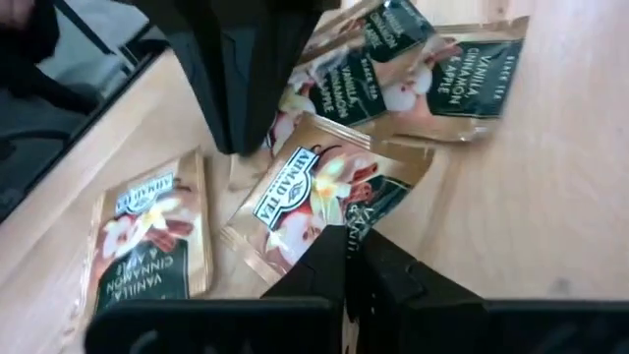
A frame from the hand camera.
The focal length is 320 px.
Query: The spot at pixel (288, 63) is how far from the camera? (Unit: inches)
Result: Close to 5.1 in.
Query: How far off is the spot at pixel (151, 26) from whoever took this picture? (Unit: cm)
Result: 25.3 cm or so.
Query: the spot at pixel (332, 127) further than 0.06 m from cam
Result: yep
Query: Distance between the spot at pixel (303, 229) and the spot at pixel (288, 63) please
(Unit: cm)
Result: ~6.7 cm
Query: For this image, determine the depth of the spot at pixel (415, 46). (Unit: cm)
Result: Around 13.1 cm.
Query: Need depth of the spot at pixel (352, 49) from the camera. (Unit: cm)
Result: Close to 13.8 cm.
